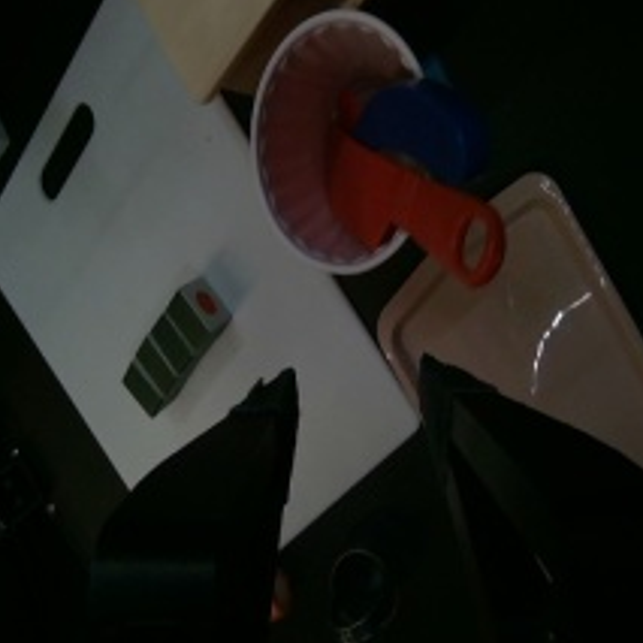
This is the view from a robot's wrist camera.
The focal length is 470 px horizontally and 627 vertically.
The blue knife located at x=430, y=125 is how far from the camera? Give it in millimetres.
201 mm from the camera.
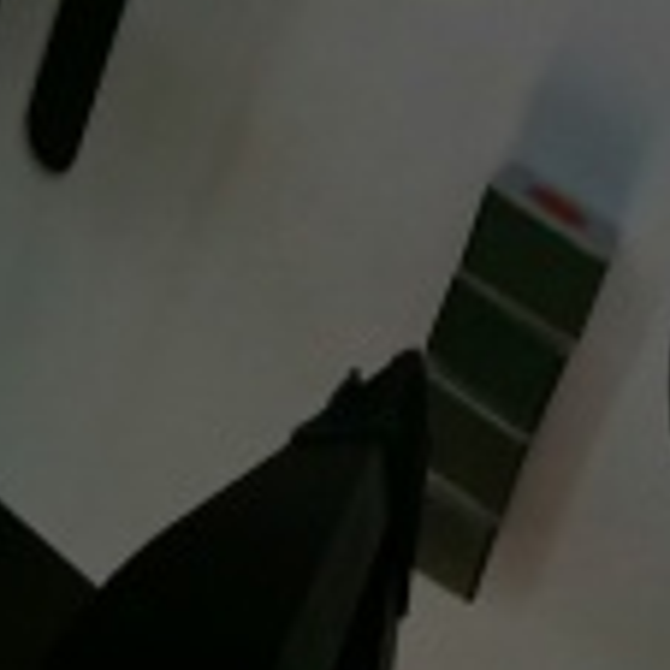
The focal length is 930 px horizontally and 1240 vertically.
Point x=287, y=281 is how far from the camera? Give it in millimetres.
301 mm from the camera.
